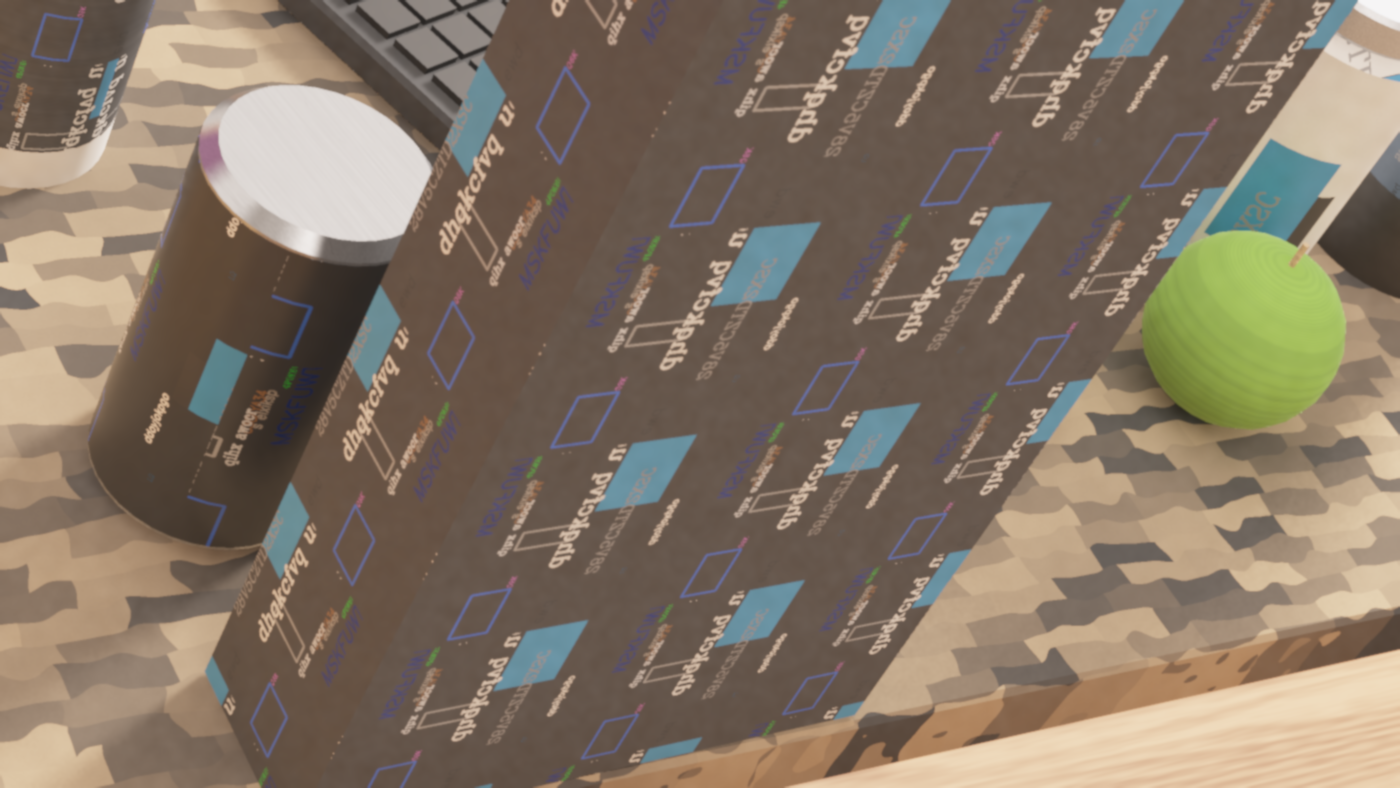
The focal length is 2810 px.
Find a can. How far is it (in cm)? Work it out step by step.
Position in the image: (251, 310)
Edges: (146, 525), (340, 95)
Size in pixels = √((340 - 146)² + (525 - 95)²) = 472 px
Actual size ≈ 13.2 cm
Depth = focal length · actual size / size in pixels = 2810 · 13.2 / 472 = 78.6 cm
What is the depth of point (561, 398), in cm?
62.6
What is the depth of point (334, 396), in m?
0.682
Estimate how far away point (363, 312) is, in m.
0.727
